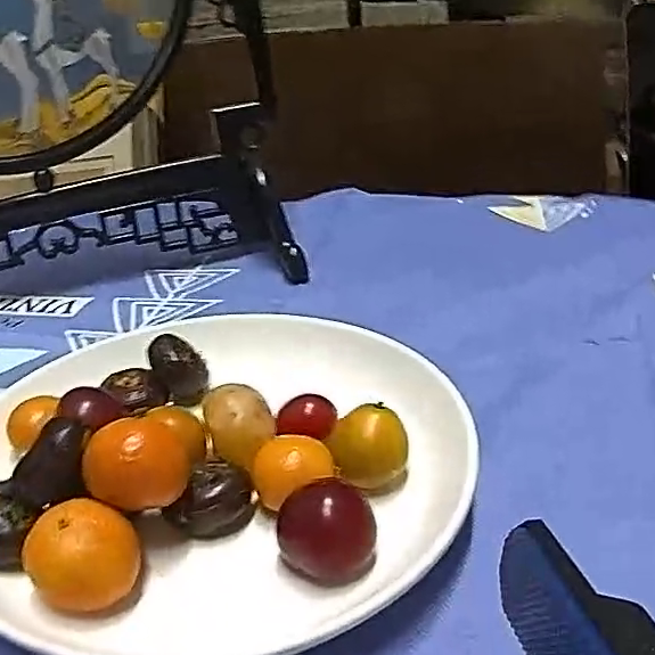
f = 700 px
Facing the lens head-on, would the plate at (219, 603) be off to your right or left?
Right

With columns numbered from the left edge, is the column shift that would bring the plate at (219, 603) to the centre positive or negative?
Positive

